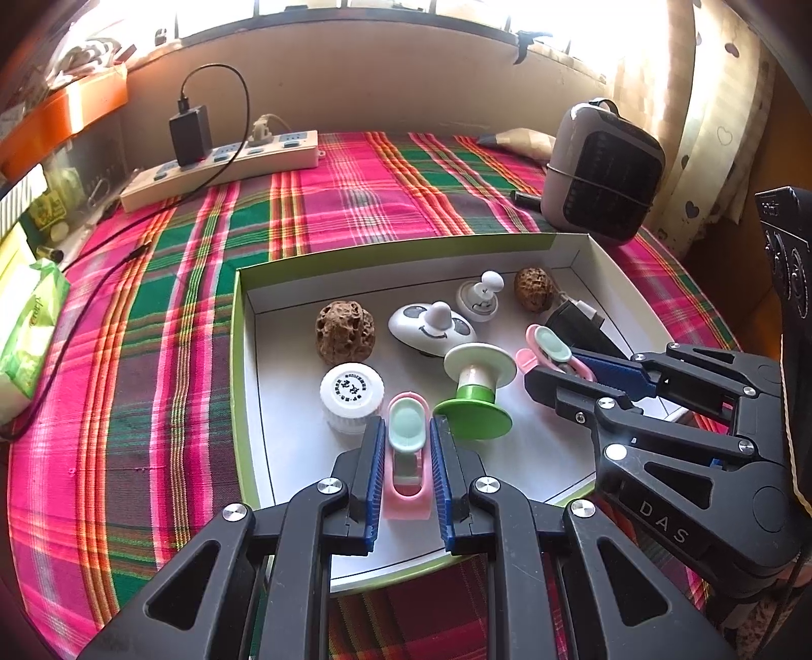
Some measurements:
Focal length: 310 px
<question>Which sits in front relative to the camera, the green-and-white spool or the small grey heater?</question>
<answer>green-and-white spool</answer>
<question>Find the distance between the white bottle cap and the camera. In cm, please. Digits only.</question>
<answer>12.4</answer>
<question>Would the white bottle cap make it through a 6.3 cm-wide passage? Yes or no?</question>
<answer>yes</answer>
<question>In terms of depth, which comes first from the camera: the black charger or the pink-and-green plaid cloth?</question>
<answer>pink-and-green plaid cloth</answer>
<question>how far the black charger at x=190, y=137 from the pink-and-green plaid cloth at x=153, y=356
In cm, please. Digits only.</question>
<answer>26.4</answer>
